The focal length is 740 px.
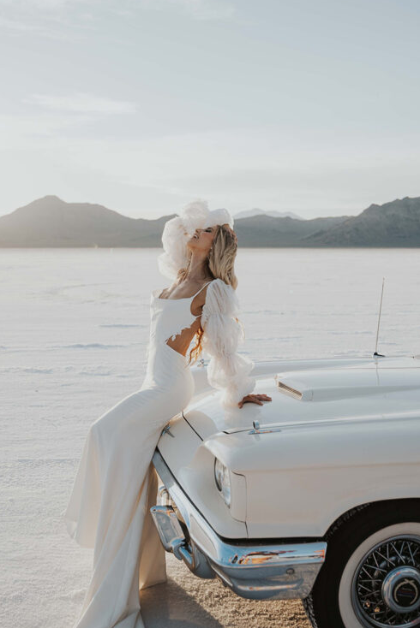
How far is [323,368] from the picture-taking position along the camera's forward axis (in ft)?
15.2

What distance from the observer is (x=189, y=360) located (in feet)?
13.6

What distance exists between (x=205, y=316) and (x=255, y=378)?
694 mm

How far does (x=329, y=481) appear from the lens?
293 centimetres

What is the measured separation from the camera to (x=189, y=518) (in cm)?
320

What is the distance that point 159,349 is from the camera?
4054 millimetres

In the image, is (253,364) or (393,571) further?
(253,364)

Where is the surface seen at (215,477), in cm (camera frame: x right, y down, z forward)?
(2, 73, 332)

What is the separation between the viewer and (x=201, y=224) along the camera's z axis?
13.8 feet

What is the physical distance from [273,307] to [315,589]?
16339 mm

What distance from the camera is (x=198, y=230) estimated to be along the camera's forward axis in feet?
13.8

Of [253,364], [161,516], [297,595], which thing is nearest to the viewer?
[297,595]

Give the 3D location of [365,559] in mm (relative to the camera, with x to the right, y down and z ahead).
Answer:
(625, 989, 3027)

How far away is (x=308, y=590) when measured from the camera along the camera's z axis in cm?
294

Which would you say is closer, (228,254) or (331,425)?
(331,425)

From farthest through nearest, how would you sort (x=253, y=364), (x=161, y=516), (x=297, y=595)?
(x=253, y=364) > (x=161, y=516) > (x=297, y=595)

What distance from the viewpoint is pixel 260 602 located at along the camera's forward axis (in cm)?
385

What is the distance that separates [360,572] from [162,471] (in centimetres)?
108

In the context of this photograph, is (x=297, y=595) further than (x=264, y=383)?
No

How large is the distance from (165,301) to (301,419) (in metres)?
1.18

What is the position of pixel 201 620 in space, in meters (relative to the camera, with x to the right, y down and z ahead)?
(-0.04, 1.47, 3.62)

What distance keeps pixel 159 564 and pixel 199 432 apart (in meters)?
0.81

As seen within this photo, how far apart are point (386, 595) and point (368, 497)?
438 mm
